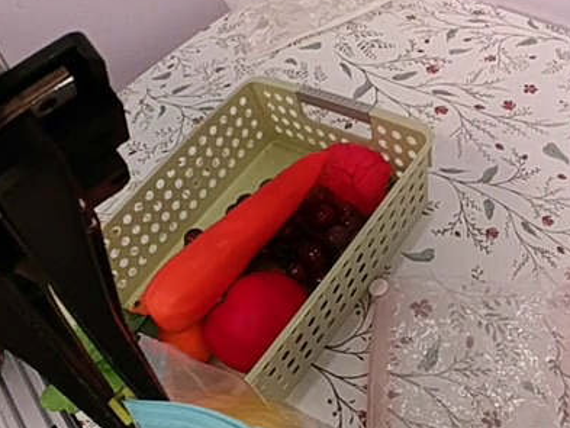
In this image, which is closer: pixel (145, 187) or pixel (113, 2)? pixel (145, 187)
Please report the distance between the lens and pixel (34, 334). I need it in m. Leave out the unit. 0.112
In this image, is pixel (283, 199) over 0.79 m away from the camera? Yes or no? no
How far does pixel (490, 267) lie from the point of view of this shot? I need it in m. Leave out the unit. 0.380
